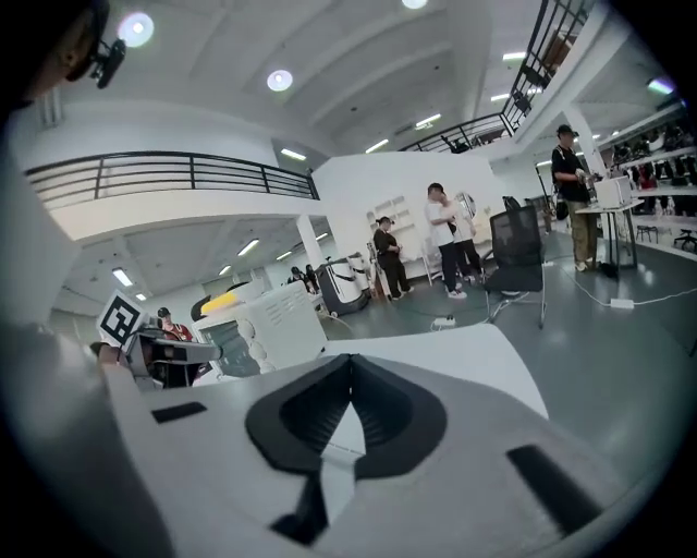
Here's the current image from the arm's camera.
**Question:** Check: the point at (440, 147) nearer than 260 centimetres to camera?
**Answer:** no

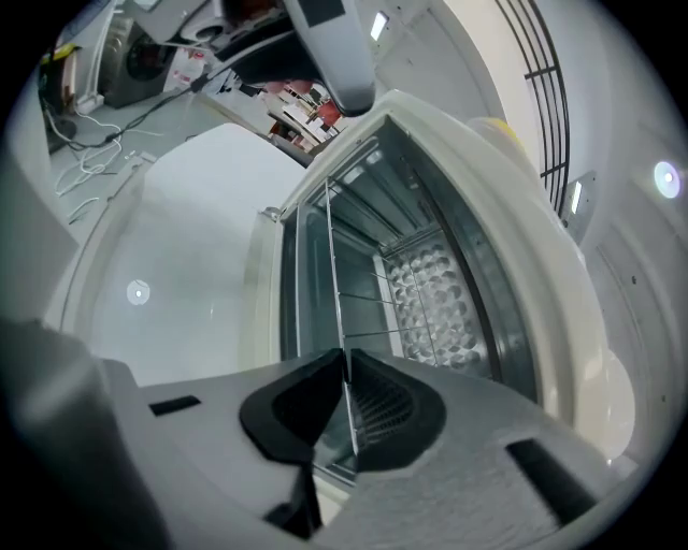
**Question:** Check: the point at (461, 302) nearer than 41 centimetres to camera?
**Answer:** yes

